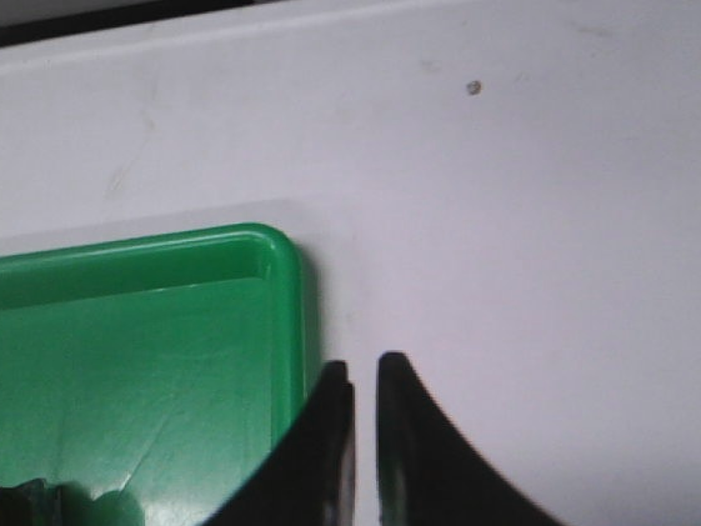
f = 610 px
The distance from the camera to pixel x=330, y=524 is 7 cm.
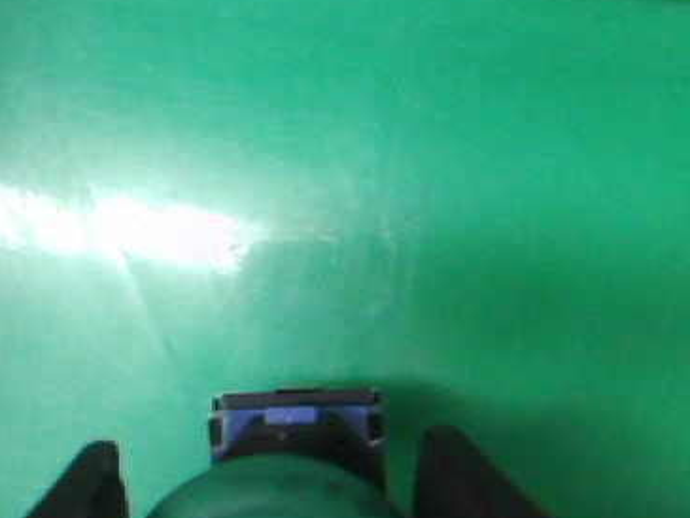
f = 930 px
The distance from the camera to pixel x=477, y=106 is 20 cm.
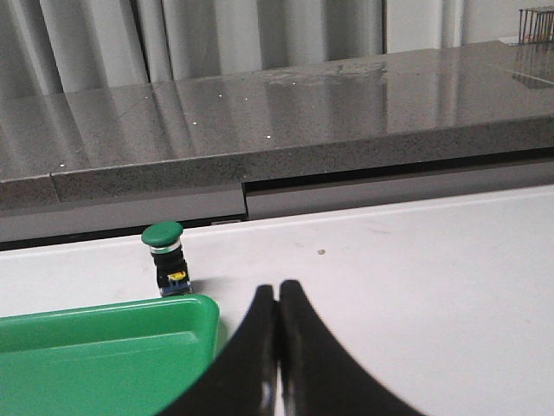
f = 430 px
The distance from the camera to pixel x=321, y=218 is 54 cm.
